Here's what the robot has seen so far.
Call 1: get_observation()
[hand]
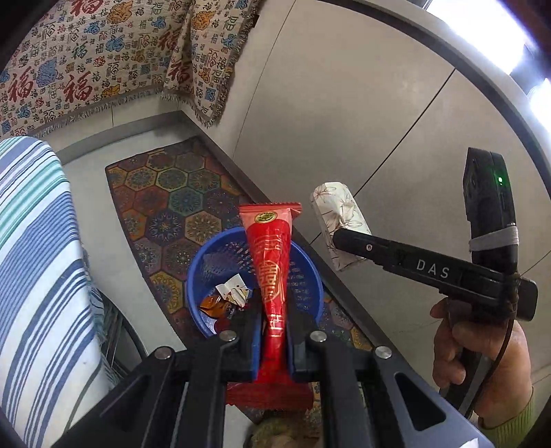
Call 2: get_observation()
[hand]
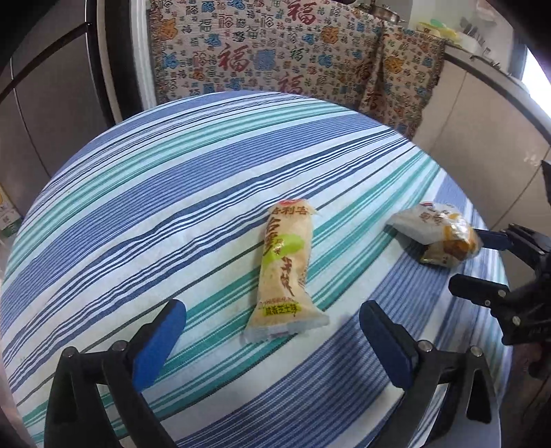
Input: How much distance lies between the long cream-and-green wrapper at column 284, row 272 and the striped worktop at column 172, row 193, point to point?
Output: 123 millimetres
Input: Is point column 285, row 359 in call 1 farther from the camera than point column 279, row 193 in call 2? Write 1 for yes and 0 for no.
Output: 0
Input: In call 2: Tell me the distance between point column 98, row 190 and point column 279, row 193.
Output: 188 millimetres
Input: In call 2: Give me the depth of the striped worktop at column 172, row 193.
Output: 167 millimetres
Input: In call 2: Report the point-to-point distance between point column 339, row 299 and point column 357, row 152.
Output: 197 millimetres
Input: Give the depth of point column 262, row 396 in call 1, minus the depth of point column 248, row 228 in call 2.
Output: -77 millimetres
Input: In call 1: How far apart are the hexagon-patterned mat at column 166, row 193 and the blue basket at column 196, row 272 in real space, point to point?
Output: 462 millimetres
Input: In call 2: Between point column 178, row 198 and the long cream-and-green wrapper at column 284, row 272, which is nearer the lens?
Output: the long cream-and-green wrapper at column 284, row 272
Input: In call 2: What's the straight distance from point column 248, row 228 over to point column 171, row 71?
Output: 770 millimetres
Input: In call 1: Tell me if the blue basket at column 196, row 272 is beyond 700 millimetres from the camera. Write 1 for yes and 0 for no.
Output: 0
